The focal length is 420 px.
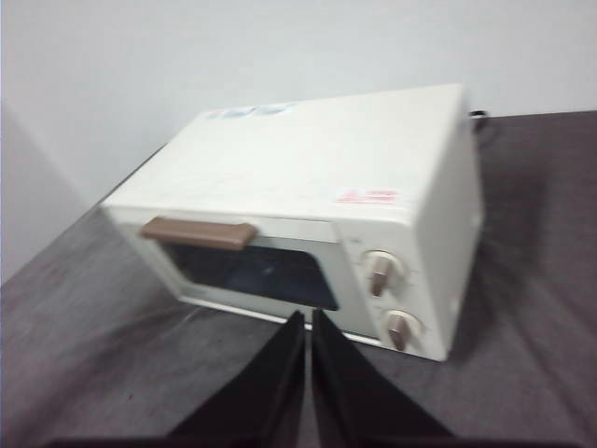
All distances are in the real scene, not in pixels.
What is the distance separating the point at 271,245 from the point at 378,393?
31.2 centimetres

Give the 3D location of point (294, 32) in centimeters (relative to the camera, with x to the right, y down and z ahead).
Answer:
(-2.1, -33.6, 74.5)

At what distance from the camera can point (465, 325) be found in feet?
1.46

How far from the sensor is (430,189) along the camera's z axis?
31.7 centimetres

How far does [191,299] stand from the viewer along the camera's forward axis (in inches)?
22.77

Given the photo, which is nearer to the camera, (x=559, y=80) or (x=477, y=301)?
(x=477, y=301)

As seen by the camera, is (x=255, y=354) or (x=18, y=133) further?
(x=18, y=133)

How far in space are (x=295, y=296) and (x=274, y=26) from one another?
0.52 m

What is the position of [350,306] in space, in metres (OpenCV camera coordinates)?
(0.043, 0.081, 0.408)

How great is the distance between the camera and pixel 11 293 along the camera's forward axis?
30.90 inches

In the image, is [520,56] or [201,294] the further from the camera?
[520,56]

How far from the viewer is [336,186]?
0.35m

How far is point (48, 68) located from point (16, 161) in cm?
50.8

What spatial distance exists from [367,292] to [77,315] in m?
0.52

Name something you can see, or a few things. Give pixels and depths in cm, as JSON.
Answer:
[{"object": "knobs", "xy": [381, 273], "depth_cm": 31.7}]

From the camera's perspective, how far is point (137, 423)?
0.48 metres

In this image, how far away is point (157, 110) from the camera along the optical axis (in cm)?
102.9

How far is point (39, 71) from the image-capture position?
1.08 metres
